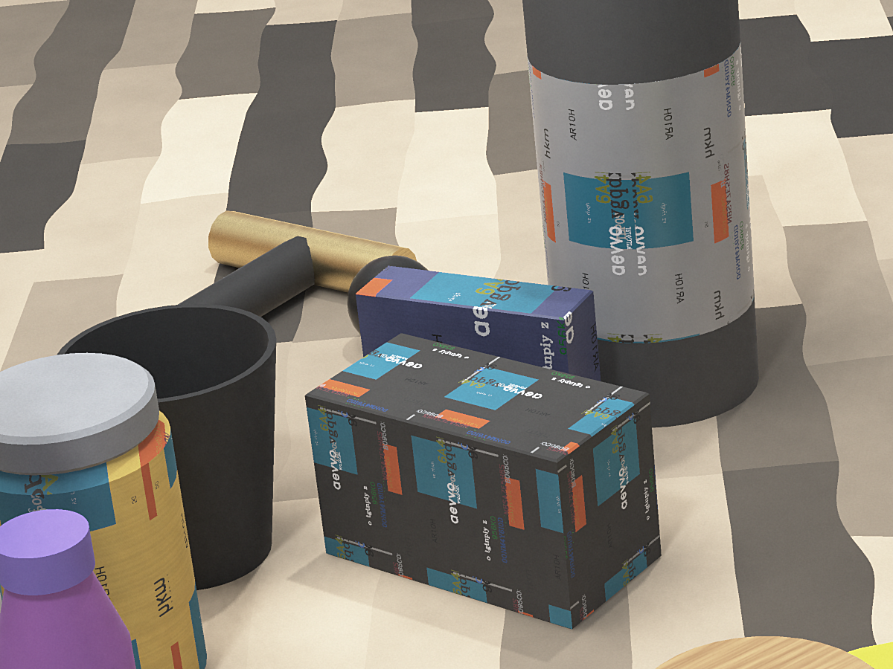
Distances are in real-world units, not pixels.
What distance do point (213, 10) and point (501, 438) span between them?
0.78 m

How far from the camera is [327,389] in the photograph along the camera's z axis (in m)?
1.05

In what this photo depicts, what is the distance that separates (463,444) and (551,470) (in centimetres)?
4.0

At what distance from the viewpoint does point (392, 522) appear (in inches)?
41.18

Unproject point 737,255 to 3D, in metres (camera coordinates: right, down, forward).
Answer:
(0.122, -0.033, 1.134)

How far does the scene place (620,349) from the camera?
3.726 feet

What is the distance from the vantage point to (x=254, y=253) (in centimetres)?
132.0

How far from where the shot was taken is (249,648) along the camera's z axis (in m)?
1.02

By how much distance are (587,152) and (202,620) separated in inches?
9.65

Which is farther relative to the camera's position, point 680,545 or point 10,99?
point 10,99

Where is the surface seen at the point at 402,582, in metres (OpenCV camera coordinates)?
(-0.017, 0.096, 1.053)

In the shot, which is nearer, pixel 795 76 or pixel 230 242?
pixel 230 242

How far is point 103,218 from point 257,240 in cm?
13.5

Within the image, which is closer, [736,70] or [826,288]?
[736,70]

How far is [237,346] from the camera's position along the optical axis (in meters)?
1.08

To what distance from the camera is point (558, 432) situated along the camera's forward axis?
998 mm

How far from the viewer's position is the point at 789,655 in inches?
29.34

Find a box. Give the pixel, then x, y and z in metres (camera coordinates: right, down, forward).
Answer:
[487, 477], at (0.015, 0.053, 1.004)
